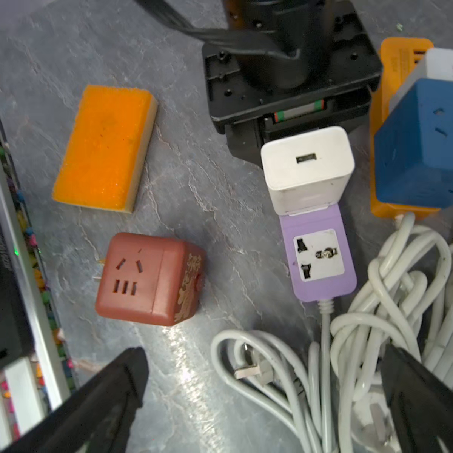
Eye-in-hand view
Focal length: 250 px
Rebuilding this photo as paper cutout layers, should the orange sponge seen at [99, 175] be placed behind the white plug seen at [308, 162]? yes
Someone behind the camera has a finger on the red-brown cube socket. Should I tell them to slide it right or left to reach the white plug? right
To separate the white plug from the red-brown cube socket by inserting the gripper between them, on which side of the red-brown cube socket does it enter in the image, left or right? right
Is a leftward sweep from the image centre the one that risks meeting the orange sponge? yes
